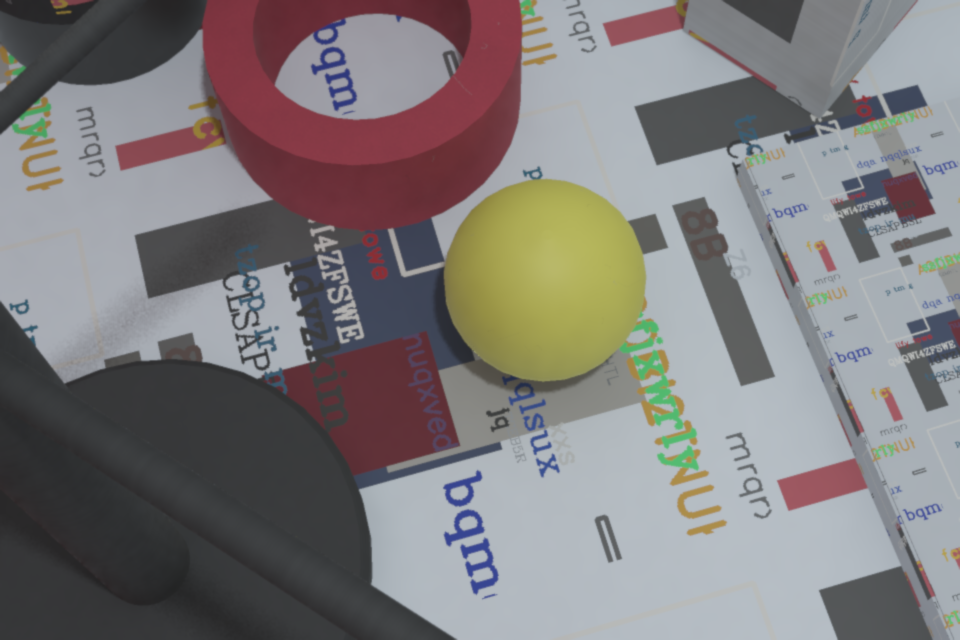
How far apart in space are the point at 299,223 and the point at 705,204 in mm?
148

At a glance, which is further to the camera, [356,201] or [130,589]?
[356,201]

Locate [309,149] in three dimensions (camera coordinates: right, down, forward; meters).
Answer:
(-0.057, -0.057, 0.492)

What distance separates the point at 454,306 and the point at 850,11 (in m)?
0.164

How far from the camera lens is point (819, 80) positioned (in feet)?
1.737

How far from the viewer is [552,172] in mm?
541

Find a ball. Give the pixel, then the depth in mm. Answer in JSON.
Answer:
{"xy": [545, 279], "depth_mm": 454}

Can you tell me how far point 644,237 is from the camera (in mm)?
530

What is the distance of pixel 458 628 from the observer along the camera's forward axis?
476 millimetres

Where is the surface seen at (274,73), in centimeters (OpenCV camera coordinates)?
(-7.7, -9.3, 55.4)

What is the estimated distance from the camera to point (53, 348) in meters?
0.517

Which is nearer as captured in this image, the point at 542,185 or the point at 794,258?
the point at 542,185

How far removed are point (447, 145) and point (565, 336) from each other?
82 millimetres

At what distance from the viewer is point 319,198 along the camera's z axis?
516 mm

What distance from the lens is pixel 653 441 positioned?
0.500 m

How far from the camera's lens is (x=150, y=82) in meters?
0.559

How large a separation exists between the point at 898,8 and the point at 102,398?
317mm
